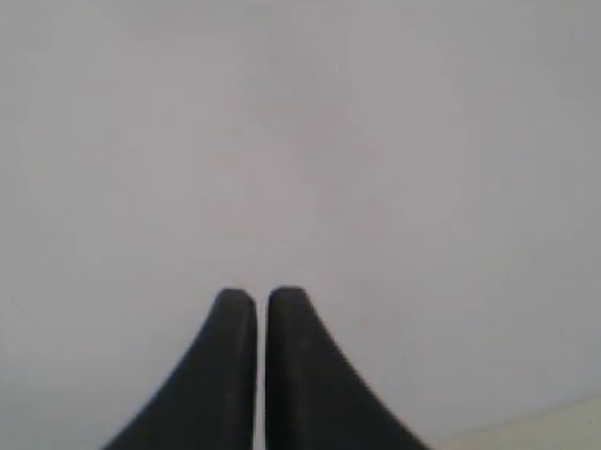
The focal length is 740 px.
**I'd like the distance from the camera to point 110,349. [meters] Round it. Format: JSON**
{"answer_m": 0.79}

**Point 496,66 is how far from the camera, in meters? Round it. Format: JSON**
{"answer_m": 0.69}

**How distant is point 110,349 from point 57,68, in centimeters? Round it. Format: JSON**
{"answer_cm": 30}

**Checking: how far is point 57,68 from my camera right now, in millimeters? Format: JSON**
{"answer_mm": 694}

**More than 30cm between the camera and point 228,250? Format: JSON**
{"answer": true}

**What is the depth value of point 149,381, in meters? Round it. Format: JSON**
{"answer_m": 0.80}

